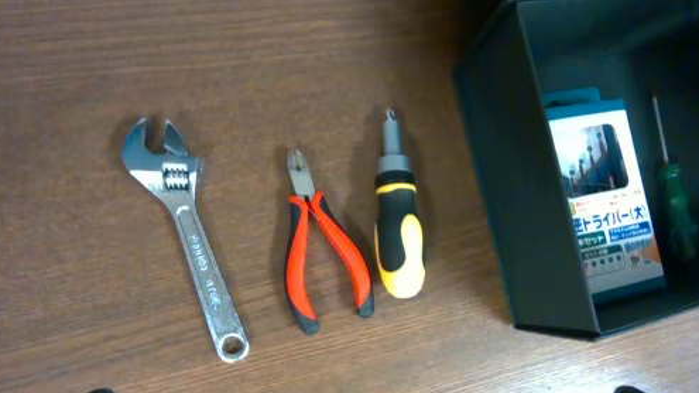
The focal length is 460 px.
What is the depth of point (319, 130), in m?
0.294
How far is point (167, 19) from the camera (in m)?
0.281
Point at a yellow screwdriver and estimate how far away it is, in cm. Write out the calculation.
Position in the image: (397, 231)
Edges: (394, 113), (401, 297)
Apparent size = √((401 − 394)² + (297 − 113)²) = 184 px
Real size ≈ 11.8 cm
Distance from the camera = focal length × real size ÷ apparent size = 460 × 11.8 ÷ 184 = 29.5 cm
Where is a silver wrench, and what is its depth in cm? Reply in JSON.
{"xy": [168, 173], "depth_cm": 26.1}
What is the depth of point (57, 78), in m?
0.265
